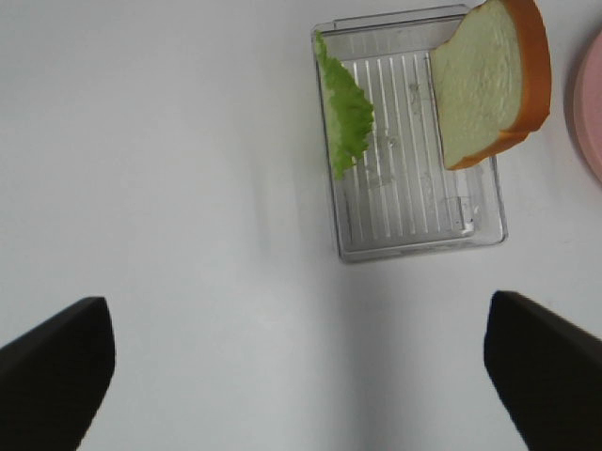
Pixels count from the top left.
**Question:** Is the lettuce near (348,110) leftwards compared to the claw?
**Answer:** No

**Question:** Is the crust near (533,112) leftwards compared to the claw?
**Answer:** No

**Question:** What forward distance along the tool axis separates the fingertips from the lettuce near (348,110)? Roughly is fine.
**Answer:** 0.30 m

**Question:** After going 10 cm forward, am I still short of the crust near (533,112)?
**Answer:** Yes

